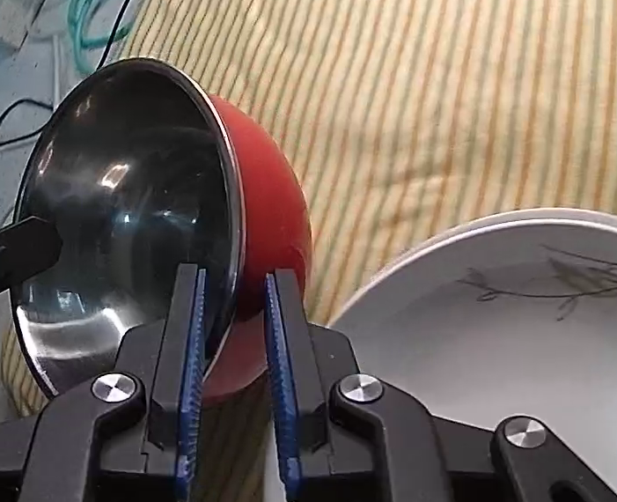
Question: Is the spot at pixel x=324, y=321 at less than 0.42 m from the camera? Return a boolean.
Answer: True

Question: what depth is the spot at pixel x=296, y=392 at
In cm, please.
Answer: 8.5 cm from the camera.

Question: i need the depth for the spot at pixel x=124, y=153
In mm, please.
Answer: Maybe 156 mm.

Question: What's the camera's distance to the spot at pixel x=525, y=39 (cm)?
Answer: Depth: 23.4 cm.

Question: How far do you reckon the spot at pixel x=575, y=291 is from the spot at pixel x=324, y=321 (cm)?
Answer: 11.7 cm

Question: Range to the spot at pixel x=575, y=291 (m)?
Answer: Around 0.180 m.

